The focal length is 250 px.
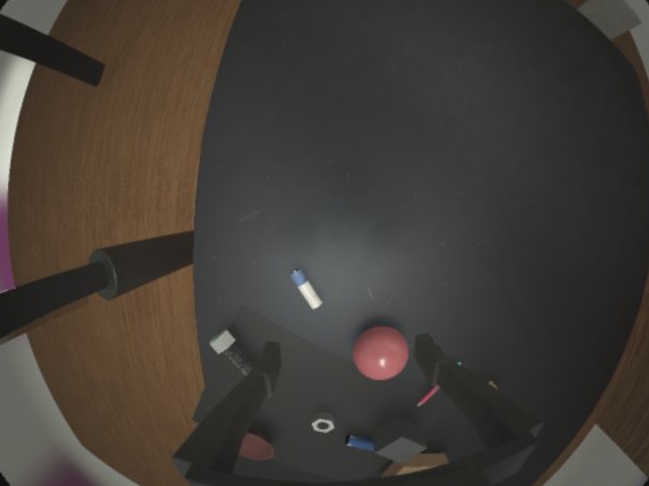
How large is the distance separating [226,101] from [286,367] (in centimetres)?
37.3

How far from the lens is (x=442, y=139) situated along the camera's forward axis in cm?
26.7

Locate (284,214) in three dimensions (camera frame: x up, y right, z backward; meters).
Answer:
(0.034, -0.047, -0.290)

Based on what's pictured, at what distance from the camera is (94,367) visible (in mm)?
1451

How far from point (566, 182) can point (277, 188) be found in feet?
1.485

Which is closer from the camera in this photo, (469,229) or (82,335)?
(469,229)

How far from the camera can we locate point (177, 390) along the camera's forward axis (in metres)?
1.379

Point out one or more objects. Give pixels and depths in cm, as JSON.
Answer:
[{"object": "nut", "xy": [322, 418], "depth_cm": 31.5}, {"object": "bowl", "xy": [255, 447], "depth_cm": 34.7}, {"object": "ball", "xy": [380, 352], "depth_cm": 24.5}, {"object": "bolt", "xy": [230, 349], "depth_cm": 29.5}, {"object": "battery", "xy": [306, 289], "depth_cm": 28.7}, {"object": "box", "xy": [416, 464], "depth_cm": 31.4}]

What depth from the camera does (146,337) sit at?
132.6cm

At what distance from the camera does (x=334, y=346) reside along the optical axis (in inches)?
12.26

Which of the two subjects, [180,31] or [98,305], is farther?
[98,305]

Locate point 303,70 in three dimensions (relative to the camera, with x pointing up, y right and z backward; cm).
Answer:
(21.9, -2.8, -26.3)

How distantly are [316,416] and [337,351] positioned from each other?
0.424ft

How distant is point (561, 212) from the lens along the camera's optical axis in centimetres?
26.8

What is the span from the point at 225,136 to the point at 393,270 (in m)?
0.269

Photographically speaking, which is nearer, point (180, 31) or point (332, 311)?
point (332, 311)

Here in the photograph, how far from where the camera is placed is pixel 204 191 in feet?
0.953

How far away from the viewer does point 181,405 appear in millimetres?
1402
